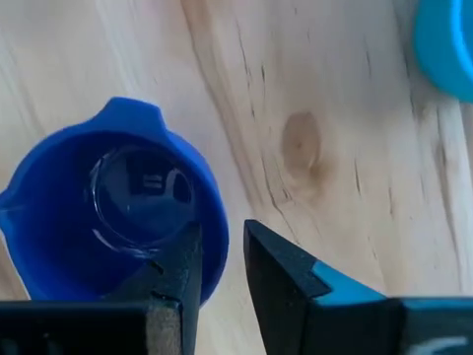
Left or right of the gripper: the dark blue cup at <113, 181>? Reply in plain English.
In the photo, the dark blue cup at <113, 181> is found to the left of the gripper.
Align with the light blue cup at <463, 48>: left or right? Reply in plain English.
The light blue cup at <463, 48> is positioned to the gripper's right.
In the wrist camera's image, what's the vertical gap between the dark blue cup at <113, 181> and the gripper's pointing direction? Reply in plain English.
The tool-frame vertical offset from the gripper line to the dark blue cup at <113, 181> comes out to 4 mm up.
How deep is the light blue cup at <463, 48> relative to the fingertips, in the gripper's pointing direction? Reply in plain English.
The gripper's remaining advance to be level with the light blue cup at <463, 48> is 8 mm.
